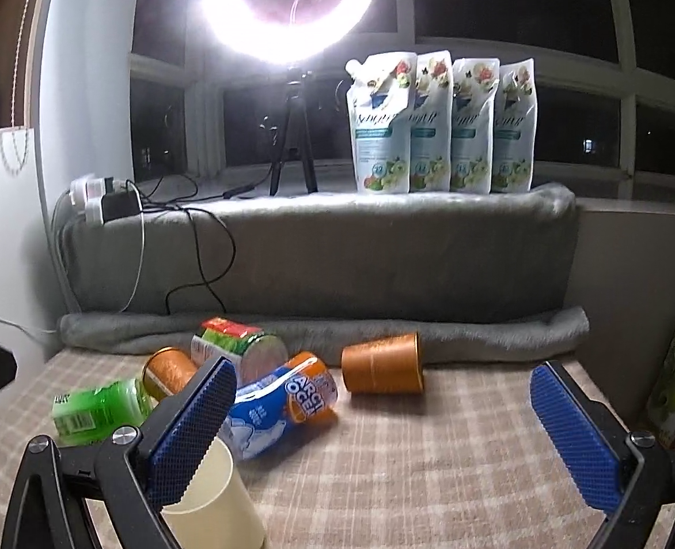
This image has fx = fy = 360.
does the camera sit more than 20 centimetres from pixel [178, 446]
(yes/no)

No.

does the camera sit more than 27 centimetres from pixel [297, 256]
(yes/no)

Yes.

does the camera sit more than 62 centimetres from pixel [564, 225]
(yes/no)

No.

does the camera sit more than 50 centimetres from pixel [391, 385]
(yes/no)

No.

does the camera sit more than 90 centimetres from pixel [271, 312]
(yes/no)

No.

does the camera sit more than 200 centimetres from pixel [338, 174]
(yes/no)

No.

